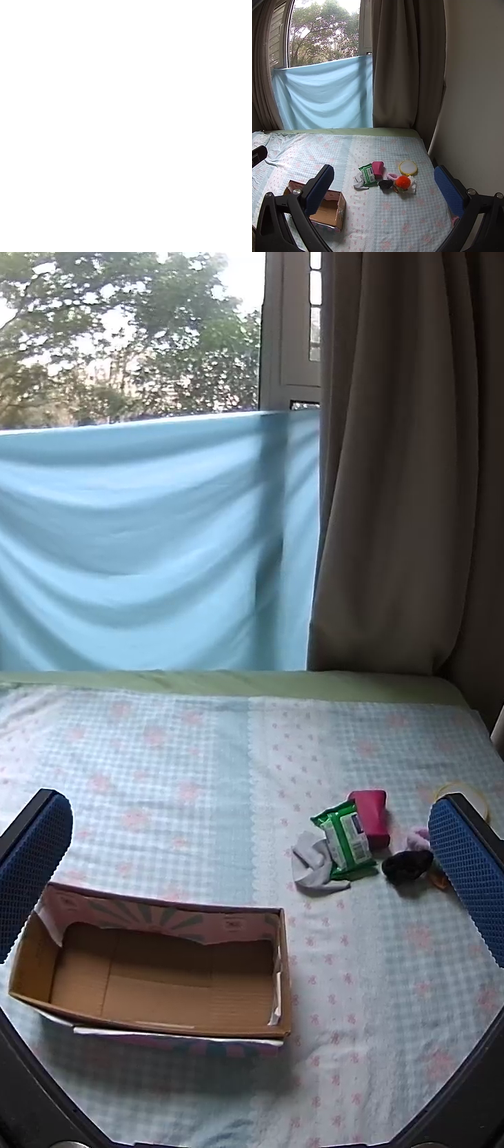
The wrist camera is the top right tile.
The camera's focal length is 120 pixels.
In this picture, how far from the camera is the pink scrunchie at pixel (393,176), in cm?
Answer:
58 centimeters
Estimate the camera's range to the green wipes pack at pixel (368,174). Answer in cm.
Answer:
59 centimeters
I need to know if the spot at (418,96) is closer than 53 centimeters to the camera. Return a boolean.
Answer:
False
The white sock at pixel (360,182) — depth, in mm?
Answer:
583 millimeters
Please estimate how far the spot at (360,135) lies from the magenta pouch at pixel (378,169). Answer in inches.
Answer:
16 inches
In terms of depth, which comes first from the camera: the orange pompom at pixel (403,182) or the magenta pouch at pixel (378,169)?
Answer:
The orange pompom
